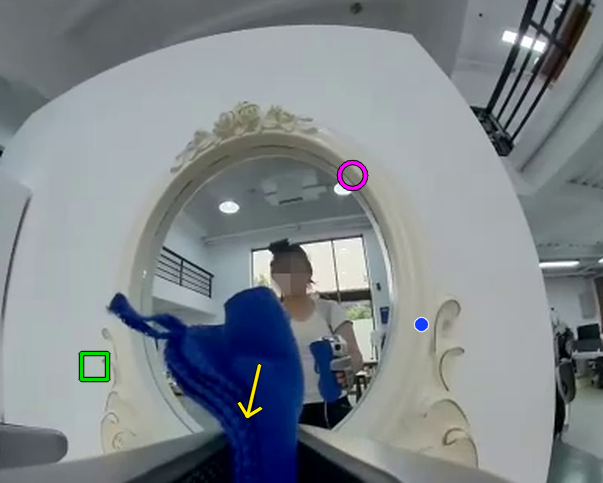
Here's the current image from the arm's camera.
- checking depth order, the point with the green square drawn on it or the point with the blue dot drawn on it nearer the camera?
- The point with the blue dot drawn on it
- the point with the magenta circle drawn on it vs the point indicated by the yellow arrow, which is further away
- The point with the magenta circle drawn on it
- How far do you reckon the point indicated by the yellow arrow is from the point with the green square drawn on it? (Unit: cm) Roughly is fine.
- About 49 centimeters
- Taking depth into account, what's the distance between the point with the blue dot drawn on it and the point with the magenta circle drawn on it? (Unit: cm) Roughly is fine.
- About 25 centimeters
